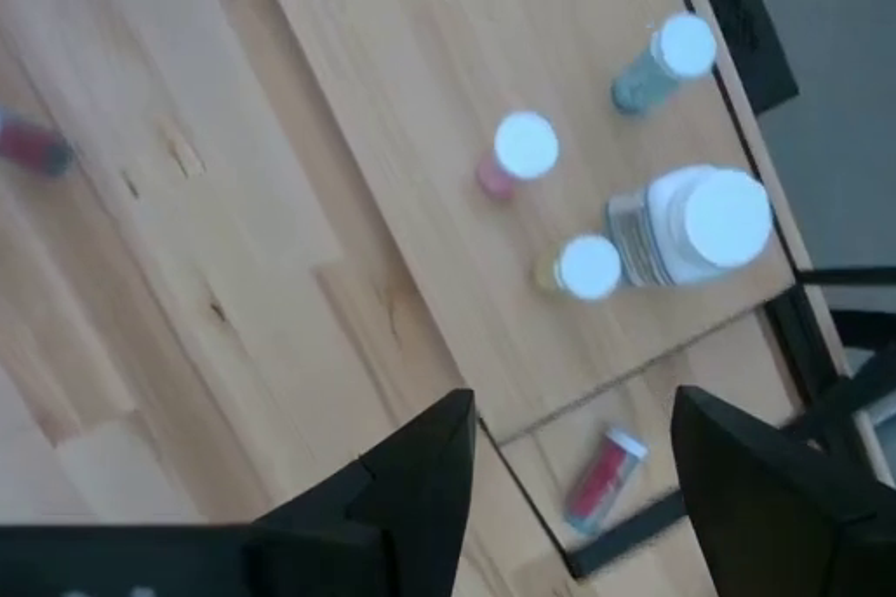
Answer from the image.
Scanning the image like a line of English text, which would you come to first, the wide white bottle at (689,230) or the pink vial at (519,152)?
The pink vial
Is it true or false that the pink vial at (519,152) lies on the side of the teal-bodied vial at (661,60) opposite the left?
False
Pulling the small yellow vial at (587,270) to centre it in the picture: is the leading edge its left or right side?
Left
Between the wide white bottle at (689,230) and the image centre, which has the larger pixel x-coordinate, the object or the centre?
The object
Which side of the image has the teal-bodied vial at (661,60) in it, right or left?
Right
